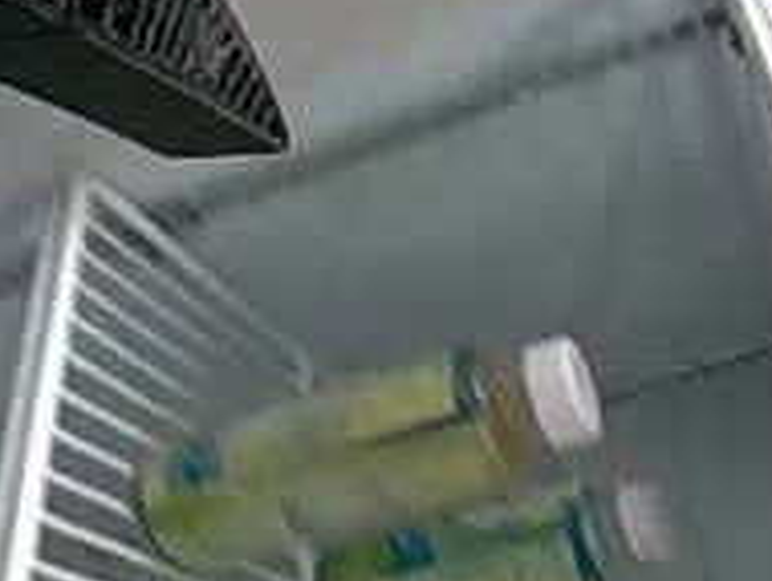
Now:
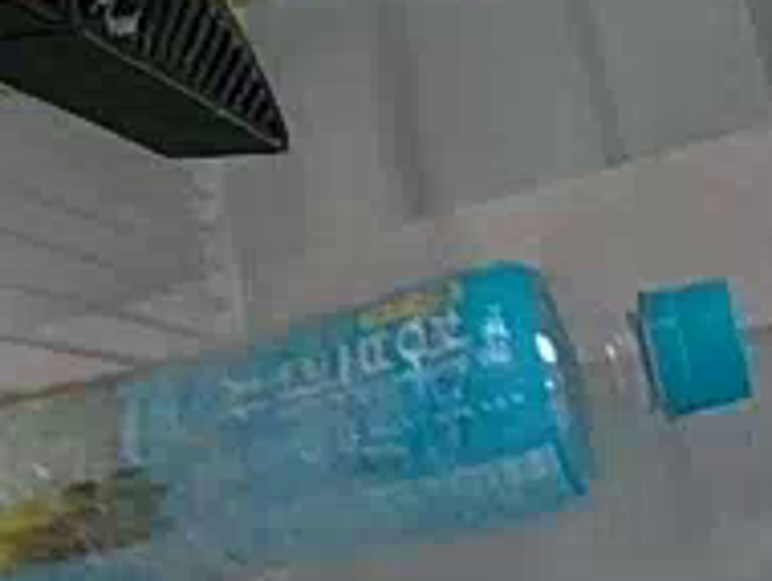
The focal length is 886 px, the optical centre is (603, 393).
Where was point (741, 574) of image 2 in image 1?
out of view
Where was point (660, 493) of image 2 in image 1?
out of view
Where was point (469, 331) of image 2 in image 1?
out of view
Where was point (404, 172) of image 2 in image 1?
out of view
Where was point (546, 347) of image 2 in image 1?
out of view
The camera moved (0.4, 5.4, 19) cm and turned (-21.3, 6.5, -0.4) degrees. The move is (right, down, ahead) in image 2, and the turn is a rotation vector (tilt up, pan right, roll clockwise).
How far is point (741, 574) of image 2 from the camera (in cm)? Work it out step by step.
Same point in image 1: out of view, so can't triangulate
Estimated depth ≈ 36.9 cm
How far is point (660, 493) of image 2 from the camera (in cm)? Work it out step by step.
Same point in image 1: out of view, so can't triangulate
Estimated depth ≈ 37.7 cm
